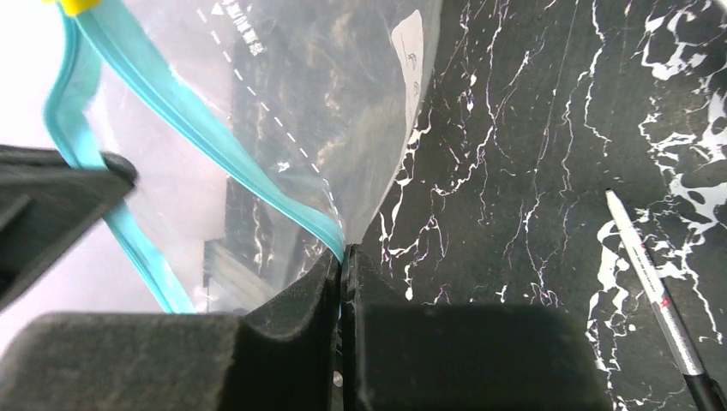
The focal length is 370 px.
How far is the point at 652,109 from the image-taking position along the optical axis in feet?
0.769

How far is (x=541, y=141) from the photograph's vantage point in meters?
0.283

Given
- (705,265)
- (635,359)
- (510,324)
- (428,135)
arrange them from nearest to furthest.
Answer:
(510,324) < (705,265) < (635,359) < (428,135)

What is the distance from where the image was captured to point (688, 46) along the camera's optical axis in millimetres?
221

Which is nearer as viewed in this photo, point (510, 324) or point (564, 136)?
point (510, 324)

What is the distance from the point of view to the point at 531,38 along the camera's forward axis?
282 mm

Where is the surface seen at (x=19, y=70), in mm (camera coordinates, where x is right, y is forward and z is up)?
(-426, 456, 172)

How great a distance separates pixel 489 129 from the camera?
311 mm

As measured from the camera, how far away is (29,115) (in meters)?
0.473

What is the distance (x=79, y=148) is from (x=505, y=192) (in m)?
0.279

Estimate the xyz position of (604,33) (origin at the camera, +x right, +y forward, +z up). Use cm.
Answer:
(16.3, 24.9, 11.9)

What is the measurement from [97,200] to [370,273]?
0.124m

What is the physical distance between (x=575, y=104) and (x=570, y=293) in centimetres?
13.9

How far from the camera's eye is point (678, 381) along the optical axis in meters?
0.235

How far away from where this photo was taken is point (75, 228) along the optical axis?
15.7 cm

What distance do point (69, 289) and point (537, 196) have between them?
65.7 cm

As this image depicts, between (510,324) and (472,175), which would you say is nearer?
(510,324)
